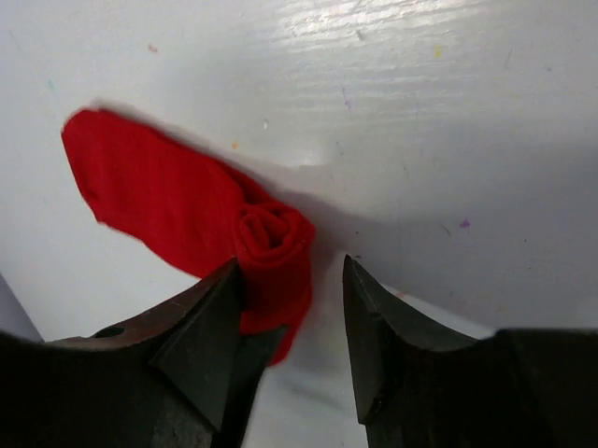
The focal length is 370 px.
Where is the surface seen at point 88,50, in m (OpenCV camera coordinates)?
(-0.110, -0.086, 0.183)

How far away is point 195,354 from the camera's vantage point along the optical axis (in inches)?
3.30

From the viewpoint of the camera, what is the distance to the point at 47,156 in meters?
0.27

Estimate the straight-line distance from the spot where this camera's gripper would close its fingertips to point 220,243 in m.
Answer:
0.05

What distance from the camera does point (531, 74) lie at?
91 mm

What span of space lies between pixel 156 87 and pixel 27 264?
1.276 ft

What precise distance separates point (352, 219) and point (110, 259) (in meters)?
0.23

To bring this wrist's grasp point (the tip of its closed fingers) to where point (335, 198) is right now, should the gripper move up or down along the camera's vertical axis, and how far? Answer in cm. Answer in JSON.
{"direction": "up", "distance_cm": 2.8}

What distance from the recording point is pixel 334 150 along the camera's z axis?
5.21 inches

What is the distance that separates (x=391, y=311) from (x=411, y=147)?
54 millimetres

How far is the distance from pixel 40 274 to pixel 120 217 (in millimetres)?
293

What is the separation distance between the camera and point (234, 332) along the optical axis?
125mm

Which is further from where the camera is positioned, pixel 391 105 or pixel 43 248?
pixel 43 248

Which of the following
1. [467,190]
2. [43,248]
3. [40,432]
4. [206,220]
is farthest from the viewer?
[43,248]

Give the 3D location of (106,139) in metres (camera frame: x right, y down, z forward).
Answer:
(-0.107, -0.044, 0.195)

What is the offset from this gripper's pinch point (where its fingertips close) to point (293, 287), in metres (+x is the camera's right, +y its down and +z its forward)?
(0.000, 0.008, -0.002)

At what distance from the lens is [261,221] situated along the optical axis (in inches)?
5.83

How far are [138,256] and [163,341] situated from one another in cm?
20.9

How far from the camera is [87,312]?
0.39m

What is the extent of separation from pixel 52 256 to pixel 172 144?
278mm

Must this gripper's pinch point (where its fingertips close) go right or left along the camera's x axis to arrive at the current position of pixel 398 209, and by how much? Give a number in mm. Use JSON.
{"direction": "right", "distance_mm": 38}

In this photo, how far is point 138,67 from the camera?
0.17 m

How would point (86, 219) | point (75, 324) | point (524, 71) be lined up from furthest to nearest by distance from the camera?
point (75, 324) → point (86, 219) → point (524, 71)

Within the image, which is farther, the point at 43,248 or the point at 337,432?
the point at 43,248

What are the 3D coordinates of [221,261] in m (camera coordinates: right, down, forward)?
(-0.042, 0.020, 0.184)

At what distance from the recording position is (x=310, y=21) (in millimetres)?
116

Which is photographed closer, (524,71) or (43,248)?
(524,71)
